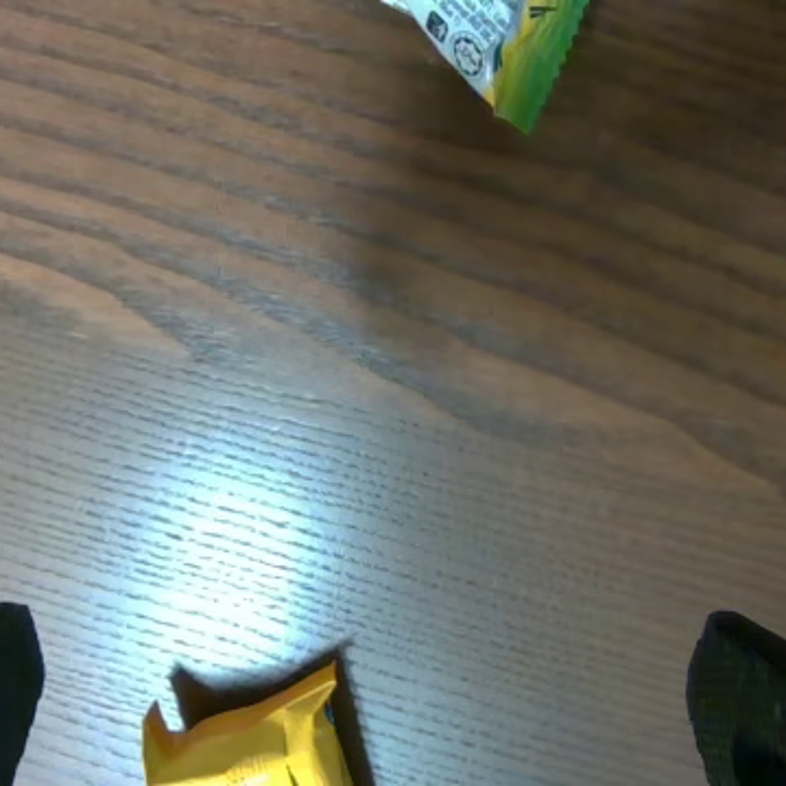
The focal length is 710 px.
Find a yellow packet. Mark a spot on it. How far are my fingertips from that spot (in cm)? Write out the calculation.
Where the fingertips would meet: at (352, 643), depth ≈ 9.5 cm
Yellow packet: at (269, 743), depth ≈ 18.7 cm
Ahead = object depth - fingertip depth = 18.7 - 9.5 = 9.2 cm
Right of the fingertips ≈ -2.3 cm
Down from the fingertips ≈ 5.9 cm
Total distance = √(ahead² + right² + down²) = √(9.2² + (-2.3)² + 5.9²) = 11.2 cm
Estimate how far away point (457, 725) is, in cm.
20.5
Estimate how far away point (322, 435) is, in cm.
19.3
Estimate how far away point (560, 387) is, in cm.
18.4
